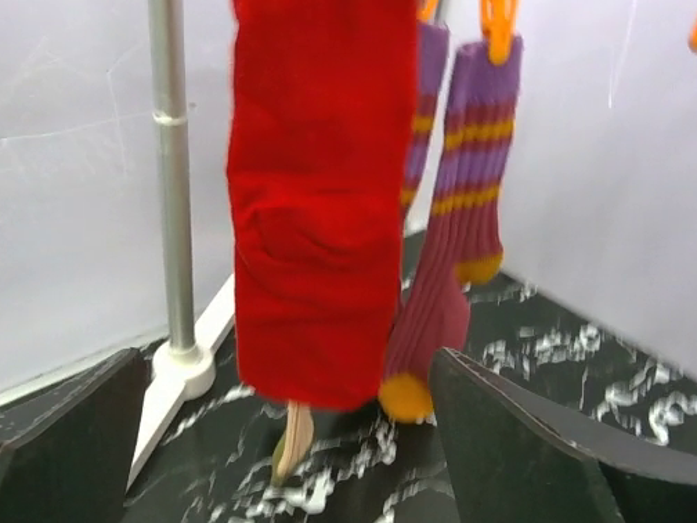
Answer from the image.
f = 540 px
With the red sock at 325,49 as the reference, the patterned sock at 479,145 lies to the right in the picture.
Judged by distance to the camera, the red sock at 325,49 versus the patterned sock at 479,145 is closer.
